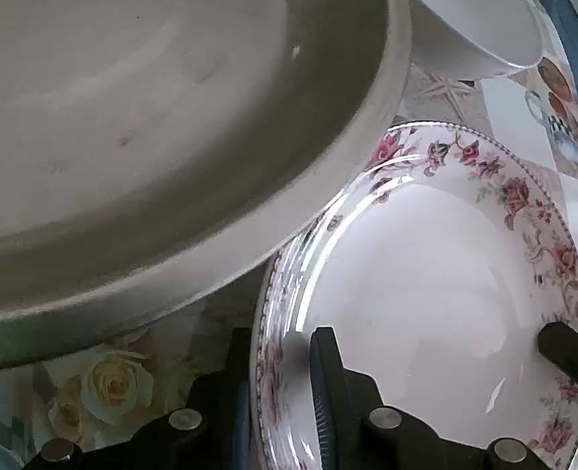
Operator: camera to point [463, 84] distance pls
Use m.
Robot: 0.209
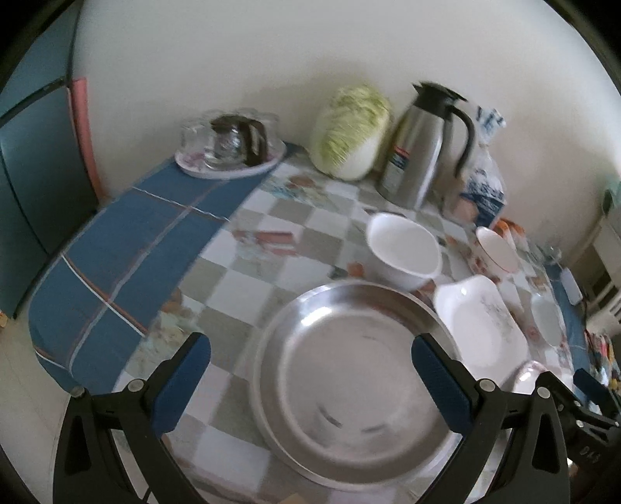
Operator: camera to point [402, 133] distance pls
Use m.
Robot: 0.387
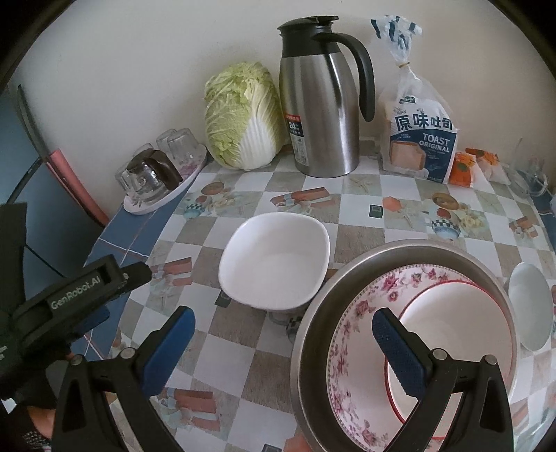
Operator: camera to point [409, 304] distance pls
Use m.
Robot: 0.120
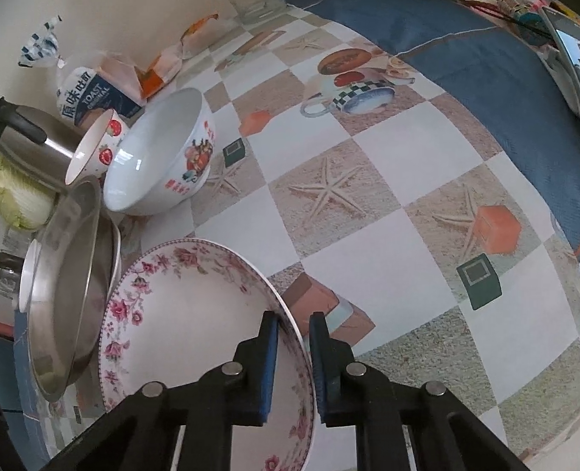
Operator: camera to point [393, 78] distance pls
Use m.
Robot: 0.171
